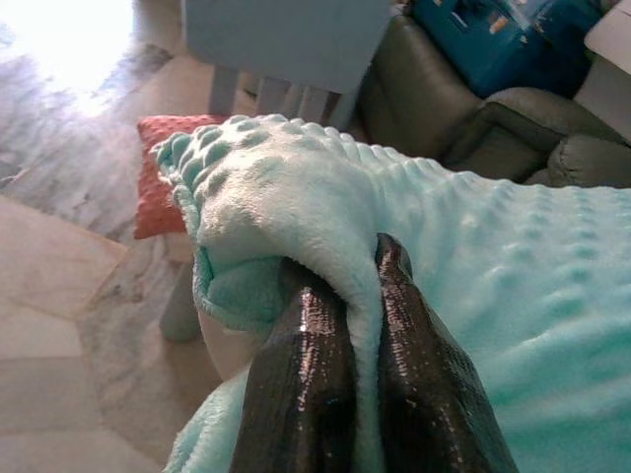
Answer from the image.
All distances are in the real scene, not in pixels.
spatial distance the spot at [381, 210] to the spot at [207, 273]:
0.056 m
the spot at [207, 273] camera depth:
0.101 m
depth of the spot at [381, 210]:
0.125 m
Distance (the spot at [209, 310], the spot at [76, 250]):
0.874 m
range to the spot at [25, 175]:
0.891 m
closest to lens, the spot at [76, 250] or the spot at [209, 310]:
The spot at [209, 310]
